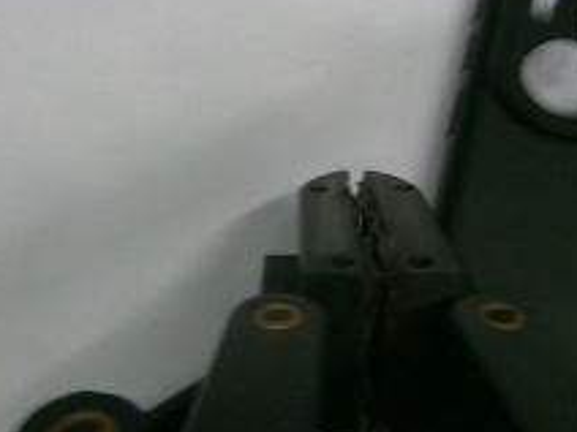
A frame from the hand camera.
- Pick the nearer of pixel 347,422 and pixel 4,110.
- pixel 347,422
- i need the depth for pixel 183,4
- 5.2 in
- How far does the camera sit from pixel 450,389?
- 2.8 in
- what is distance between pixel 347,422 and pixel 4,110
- 3.7 in
